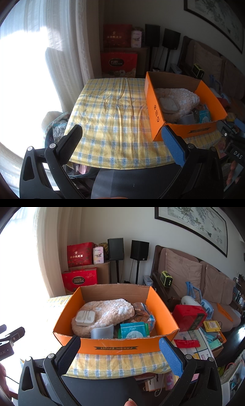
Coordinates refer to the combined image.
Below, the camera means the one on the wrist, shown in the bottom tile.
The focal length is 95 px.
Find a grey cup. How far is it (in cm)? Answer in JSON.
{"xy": [102, 332], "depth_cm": 22.3}
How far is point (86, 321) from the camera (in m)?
0.257
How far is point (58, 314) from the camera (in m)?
0.354
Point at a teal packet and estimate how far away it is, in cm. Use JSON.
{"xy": [133, 331], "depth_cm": 23.4}
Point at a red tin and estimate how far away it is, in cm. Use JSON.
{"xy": [190, 317], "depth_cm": 33.4}
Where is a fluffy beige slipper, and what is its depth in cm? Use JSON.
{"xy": [110, 312], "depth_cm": 27.3}
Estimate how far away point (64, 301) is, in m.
0.436
